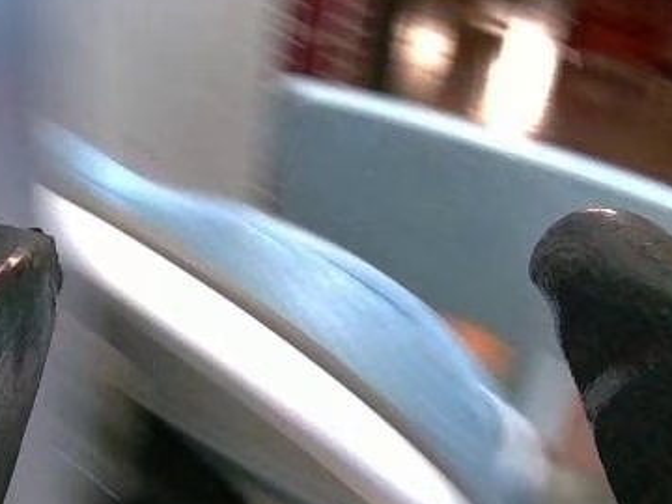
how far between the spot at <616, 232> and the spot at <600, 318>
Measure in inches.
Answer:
0.4
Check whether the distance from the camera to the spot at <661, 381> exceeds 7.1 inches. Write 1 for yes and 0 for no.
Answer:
0
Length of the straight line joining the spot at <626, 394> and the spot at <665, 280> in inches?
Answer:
0.5
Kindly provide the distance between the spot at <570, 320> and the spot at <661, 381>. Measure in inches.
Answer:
0.7
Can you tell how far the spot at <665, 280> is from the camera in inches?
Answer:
3.3
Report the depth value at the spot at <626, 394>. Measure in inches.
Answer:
3.4
